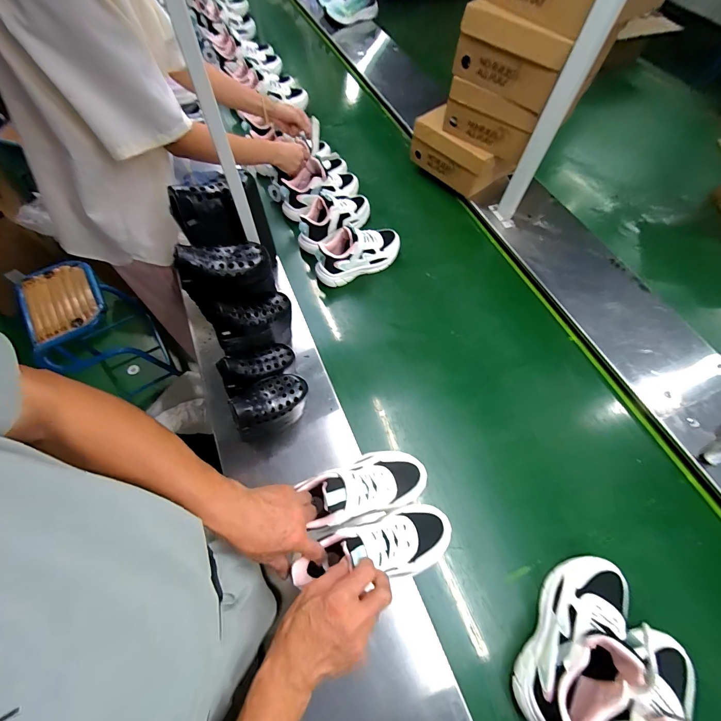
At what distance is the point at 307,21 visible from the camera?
5.157 ft

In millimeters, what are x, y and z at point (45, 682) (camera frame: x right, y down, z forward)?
(-161, 164, 165)

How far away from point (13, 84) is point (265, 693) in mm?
890

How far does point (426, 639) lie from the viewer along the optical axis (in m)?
0.507

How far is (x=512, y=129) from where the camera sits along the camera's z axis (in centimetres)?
74.9

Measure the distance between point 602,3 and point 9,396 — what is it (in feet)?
2.976

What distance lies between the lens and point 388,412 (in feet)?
2.139

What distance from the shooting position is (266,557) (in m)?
0.392

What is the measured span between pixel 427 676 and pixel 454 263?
0.826 metres

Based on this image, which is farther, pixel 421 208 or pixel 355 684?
pixel 421 208

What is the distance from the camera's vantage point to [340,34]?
1447 millimetres

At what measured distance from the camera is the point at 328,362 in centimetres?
70.5

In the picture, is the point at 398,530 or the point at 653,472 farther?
the point at 653,472

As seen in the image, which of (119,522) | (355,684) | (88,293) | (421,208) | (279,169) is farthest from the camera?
(88,293)

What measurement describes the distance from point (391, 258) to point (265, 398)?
494 mm

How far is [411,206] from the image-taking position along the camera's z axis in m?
0.949

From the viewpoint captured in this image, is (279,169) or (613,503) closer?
(613,503)

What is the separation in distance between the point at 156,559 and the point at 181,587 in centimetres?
3.7

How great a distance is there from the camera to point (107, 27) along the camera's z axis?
1.482 feet

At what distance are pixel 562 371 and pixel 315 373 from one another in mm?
522

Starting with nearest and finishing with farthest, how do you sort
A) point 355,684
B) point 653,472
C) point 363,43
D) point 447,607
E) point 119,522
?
point 119,522
point 355,684
point 447,607
point 653,472
point 363,43

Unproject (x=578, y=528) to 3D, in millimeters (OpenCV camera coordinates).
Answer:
(370, 285, 546)

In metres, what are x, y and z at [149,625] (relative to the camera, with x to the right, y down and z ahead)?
(-0.150, 0.188, 0.229)
